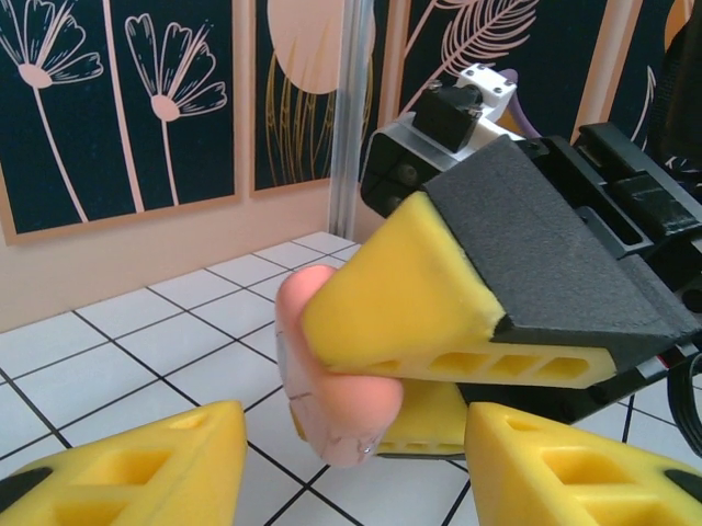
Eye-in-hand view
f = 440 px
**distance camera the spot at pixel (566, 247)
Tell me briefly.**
The depth of the spot at pixel (566, 247) is 9.0 centimeters.

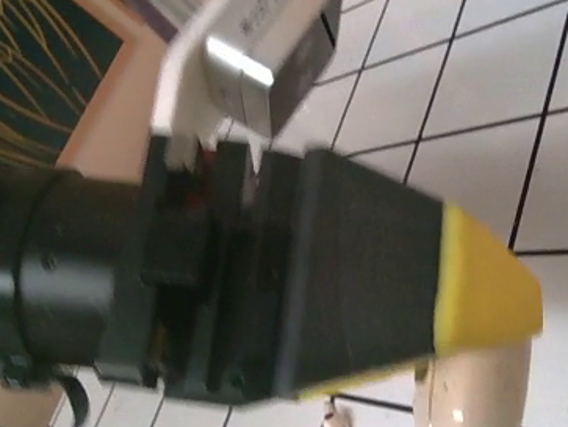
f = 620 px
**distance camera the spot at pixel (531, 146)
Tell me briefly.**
The depth of the spot at pixel (531, 146) is 38.8 centimeters.

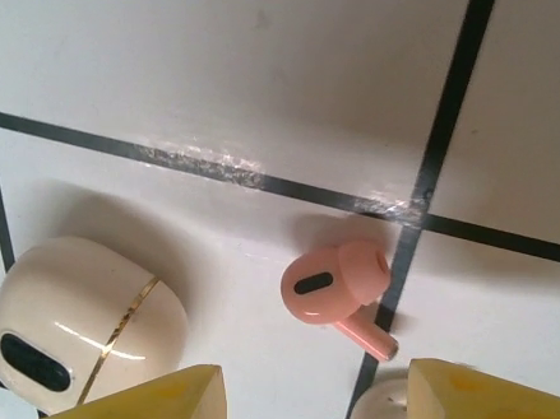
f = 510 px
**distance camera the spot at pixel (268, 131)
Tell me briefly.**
The depth of the spot at pixel (268, 131) is 9.9 centimeters.

